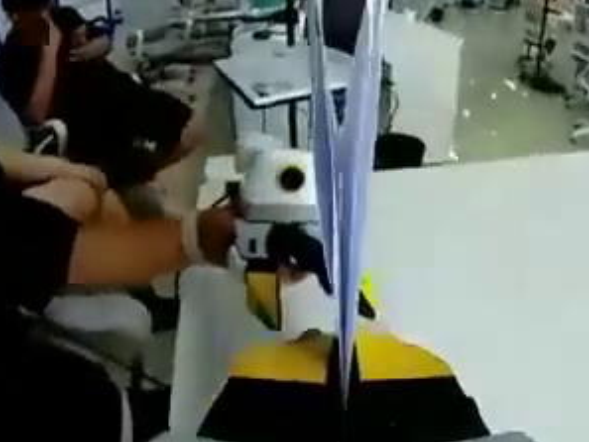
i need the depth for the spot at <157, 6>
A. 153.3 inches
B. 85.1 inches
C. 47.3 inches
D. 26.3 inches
A. 153.3 inches

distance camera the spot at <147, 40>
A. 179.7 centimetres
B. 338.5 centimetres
B. 338.5 centimetres

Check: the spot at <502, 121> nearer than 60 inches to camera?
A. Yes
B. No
B. No

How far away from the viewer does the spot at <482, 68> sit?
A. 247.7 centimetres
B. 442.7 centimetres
B. 442.7 centimetres

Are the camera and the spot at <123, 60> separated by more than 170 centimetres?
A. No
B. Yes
B. Yes

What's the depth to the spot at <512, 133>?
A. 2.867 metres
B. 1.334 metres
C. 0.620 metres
A. 2.867 metres

